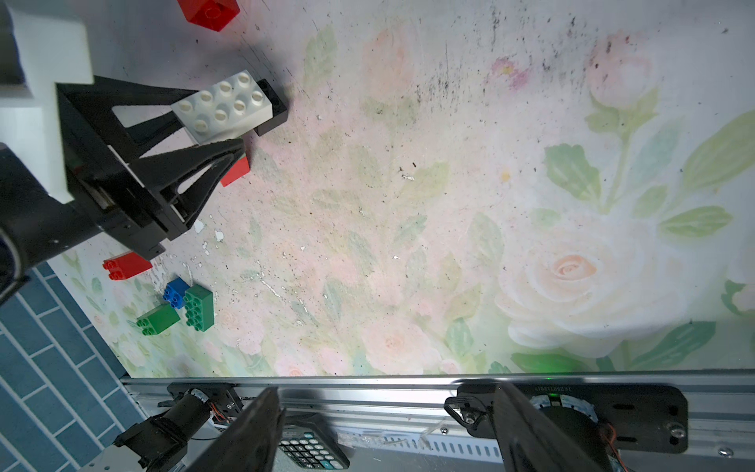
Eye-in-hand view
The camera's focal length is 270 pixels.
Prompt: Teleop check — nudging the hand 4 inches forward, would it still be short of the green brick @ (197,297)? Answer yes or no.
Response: yes

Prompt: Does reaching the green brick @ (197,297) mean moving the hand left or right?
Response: left

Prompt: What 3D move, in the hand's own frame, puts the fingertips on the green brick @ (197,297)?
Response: left: 10.8 inches, down: 6.0 inches, forward: 10.0 inches

